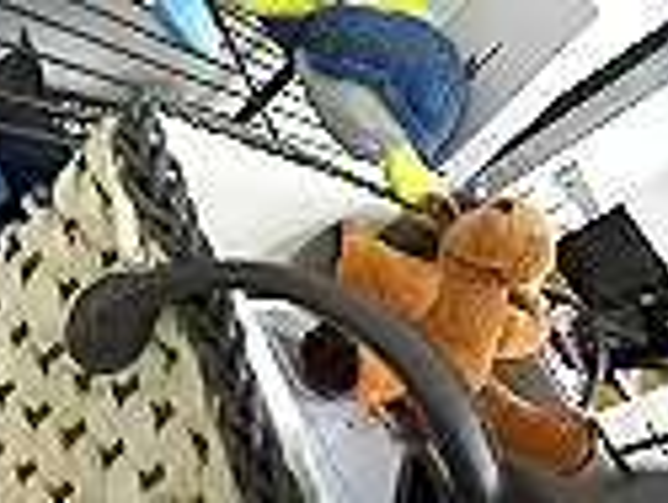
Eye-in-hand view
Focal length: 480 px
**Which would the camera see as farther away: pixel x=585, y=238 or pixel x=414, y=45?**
I'd go with pixel x=585, y=238.

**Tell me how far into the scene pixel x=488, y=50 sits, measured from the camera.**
0.486 m.

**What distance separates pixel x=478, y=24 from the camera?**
I'd estimate 0.507 m.

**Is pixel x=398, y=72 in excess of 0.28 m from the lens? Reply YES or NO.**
YES.

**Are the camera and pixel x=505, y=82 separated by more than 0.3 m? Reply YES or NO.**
YES.

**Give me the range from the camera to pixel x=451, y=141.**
Estimated at 0.505 m.

